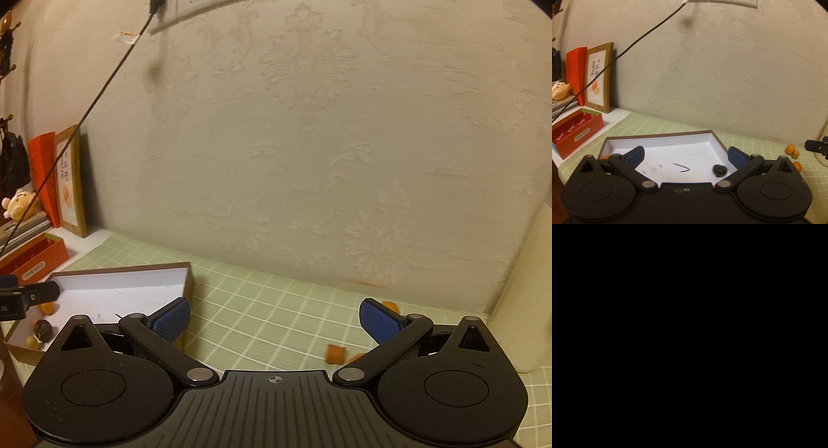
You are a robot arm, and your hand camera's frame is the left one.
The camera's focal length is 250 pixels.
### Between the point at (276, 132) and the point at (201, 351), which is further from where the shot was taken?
point at (276, 132)

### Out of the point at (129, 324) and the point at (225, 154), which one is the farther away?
point at (225, 154)

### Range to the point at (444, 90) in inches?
9.3

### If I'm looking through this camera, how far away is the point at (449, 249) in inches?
12.6

